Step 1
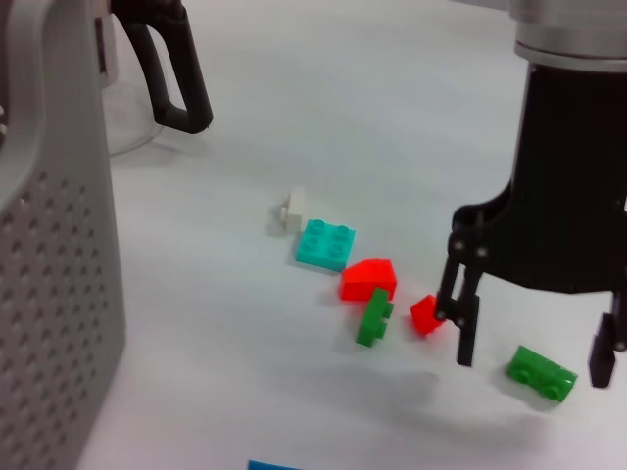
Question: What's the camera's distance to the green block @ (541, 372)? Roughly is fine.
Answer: 0.31 m.

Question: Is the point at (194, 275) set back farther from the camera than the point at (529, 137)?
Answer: Yep.

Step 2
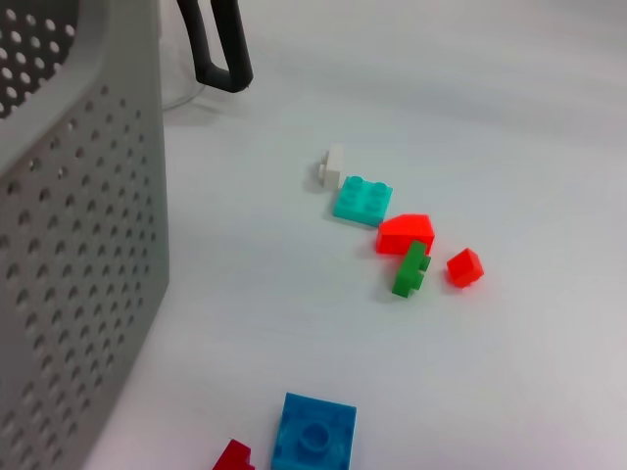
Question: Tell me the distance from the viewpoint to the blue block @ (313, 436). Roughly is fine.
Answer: 0.25 m.

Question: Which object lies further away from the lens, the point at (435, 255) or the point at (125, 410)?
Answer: The point at (435, 255).

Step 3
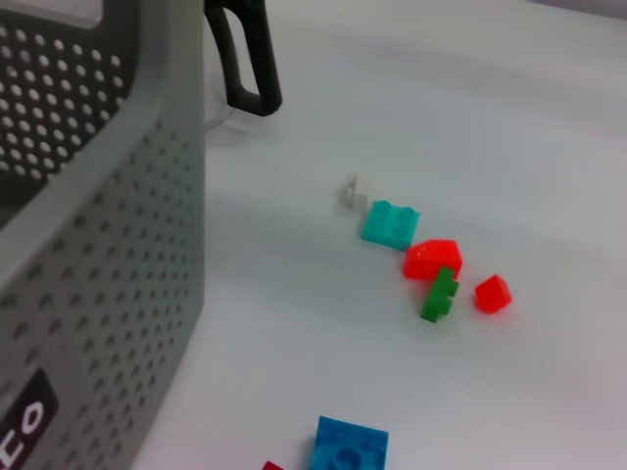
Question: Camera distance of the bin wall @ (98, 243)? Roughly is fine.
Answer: 0.17 m.

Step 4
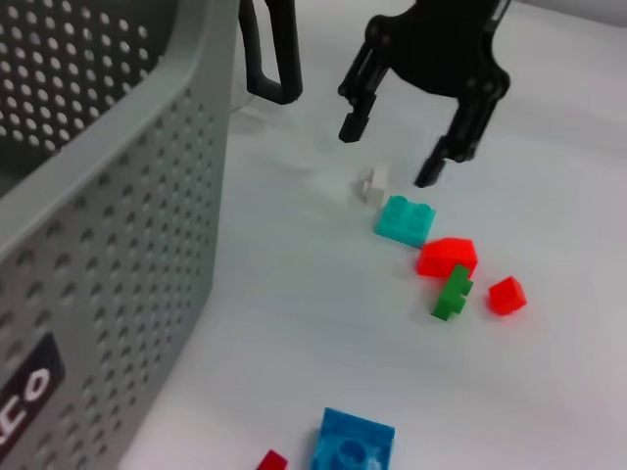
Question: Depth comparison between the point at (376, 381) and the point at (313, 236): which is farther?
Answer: The point at (313, 236).

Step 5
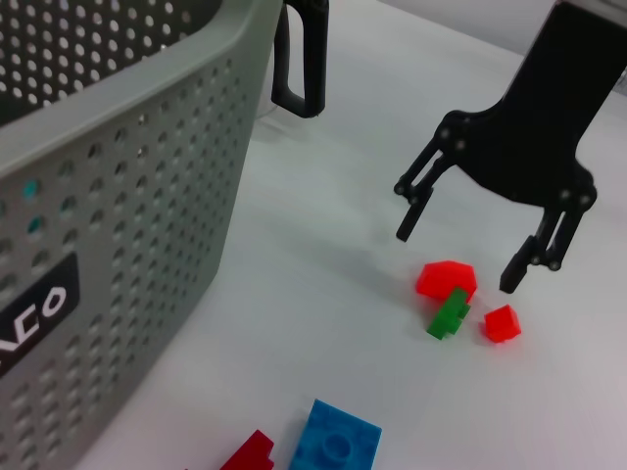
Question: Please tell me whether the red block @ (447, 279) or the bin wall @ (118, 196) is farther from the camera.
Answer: The red block.

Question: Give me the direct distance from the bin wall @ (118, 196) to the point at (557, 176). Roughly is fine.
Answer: 0.22 m.

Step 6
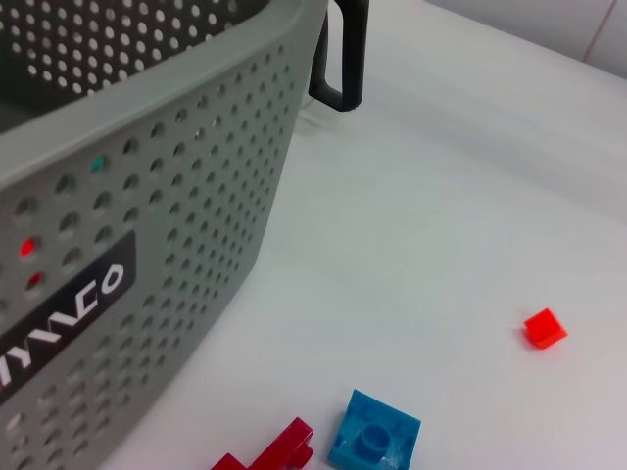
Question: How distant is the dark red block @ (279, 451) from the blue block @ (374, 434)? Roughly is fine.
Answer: 0.04 m.

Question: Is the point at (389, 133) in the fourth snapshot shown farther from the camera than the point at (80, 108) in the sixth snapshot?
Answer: Yep.

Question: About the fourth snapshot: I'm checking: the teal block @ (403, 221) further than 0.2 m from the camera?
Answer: Yep.

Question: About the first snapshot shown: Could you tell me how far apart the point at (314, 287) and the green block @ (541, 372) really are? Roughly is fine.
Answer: 0.13 m.

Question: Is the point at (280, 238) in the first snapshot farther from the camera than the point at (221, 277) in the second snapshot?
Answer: Yep.

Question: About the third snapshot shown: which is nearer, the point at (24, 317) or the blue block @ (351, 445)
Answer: The point at (24, 317).

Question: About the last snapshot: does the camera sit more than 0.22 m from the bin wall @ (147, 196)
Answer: Nope.

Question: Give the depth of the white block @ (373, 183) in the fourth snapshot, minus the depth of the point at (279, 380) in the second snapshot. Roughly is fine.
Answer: 0.10 m.

